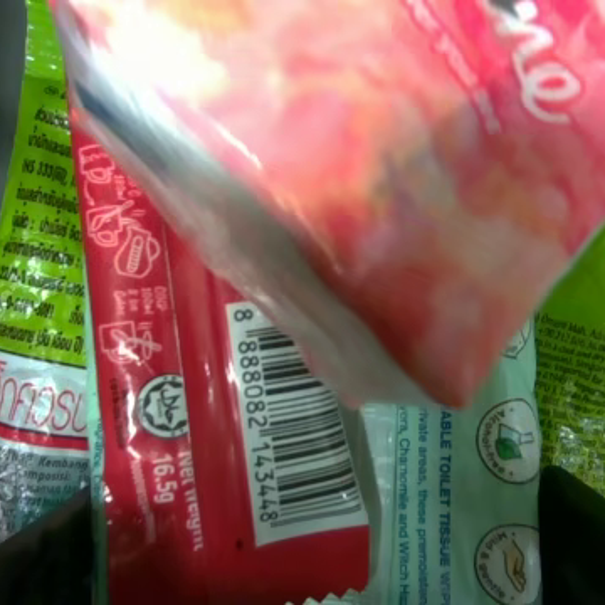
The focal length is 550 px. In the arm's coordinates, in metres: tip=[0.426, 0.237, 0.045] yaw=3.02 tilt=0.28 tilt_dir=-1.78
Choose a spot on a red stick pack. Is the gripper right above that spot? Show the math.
Red stick pack: at (239, 515)
Going straight down, the gripper lands at: (334, 496)
Error right in the picture ≈ -0.013 m
Error up in the picture ≈ 0.009 m (measured parallel to the ground, though from here the point appears below the landing spot)
Picture right, in the arm's axes = (cos(yaw), sin(yaw)) = (cos(3.02), sin(3.02)) = (-0.993, 0.121)
Picture up, in the arm's axes = (-sin(yaw), cos(yaw)) = (-0.121, -0.993)
Move = error right × picture right + error up × picture up = -0.013 × (-0.993, 0.121) + 0.009 × (-0.121, -0.993) = (0.012, -0.011) m
Goal = tip + move = (0.426, 0.237) + (0.012, -0.011) = (0.438, 0.226) m
Length of the move = √(0.012² + (-0.011)²) = 0.016 m
Lined up (within 0.02 m)? 0.016 < 0.02, so yes
